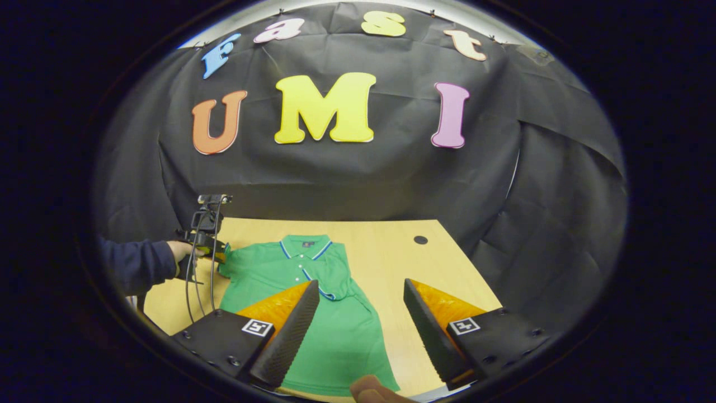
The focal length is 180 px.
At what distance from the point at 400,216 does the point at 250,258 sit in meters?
0.62

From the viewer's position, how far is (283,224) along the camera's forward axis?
700 millimetres

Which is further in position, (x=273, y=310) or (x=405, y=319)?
(x=405, y=319)

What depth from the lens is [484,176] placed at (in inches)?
26.05

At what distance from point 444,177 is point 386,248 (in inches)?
15.86

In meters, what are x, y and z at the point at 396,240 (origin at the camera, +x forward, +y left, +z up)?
(0.640, -0.137, -0.144)

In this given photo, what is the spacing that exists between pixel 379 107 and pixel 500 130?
1.879ft

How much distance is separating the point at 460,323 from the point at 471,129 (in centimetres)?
77.2

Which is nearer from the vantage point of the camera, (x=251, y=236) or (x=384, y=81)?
(x=384, y=81)

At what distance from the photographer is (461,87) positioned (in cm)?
47.4

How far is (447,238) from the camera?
65.3 centimetres

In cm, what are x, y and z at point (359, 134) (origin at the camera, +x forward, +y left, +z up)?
(57.8, 0.1, 28.5)

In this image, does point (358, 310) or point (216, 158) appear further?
point (216, 158)

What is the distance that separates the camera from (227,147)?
1.766ft

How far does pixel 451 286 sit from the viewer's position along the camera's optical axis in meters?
0.42

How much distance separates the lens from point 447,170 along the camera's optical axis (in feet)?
2.16

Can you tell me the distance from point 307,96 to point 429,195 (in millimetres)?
652

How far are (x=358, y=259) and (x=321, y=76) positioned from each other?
72.9 cm

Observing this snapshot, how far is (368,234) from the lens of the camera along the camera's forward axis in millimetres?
672

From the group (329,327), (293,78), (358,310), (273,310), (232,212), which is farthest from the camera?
(232,212)

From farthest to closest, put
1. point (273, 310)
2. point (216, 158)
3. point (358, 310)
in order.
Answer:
point (216, 158)
point (358, 310)
point (273, 310)

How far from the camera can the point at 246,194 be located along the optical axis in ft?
2.11

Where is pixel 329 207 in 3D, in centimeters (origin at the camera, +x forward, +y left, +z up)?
(71.3, 12.0, -0.4)
